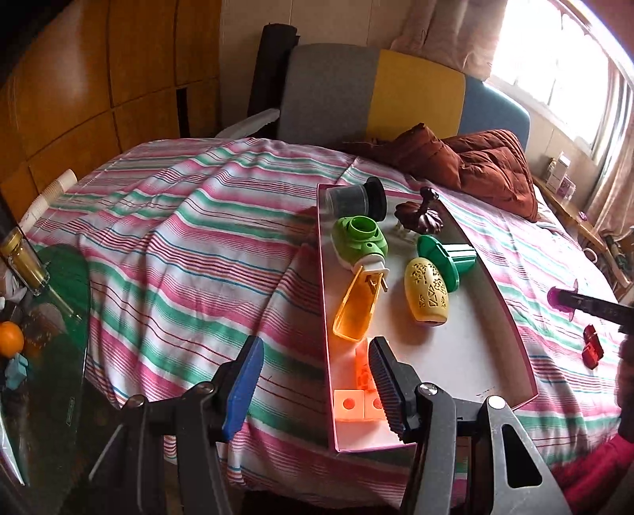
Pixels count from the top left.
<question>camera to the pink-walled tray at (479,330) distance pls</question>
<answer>Around 20.5 centimetres.</answer>
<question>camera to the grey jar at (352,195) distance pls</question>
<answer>Around 27.1 centimetres.</answer>
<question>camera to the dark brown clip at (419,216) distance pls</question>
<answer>Around 26.7 centimetres.</answer>
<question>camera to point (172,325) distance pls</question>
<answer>Around 18.8 centimetres.</answer>
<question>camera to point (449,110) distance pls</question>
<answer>Around 70.2 centimetres.</answer>
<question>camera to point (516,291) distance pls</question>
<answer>Around 25.3 centimetres.</answer>
